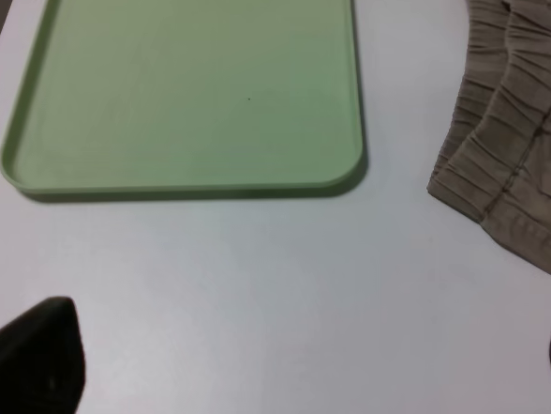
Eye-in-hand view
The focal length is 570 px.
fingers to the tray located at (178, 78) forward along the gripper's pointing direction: 360 millimetres
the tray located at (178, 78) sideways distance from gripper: 95 millimetres to the left
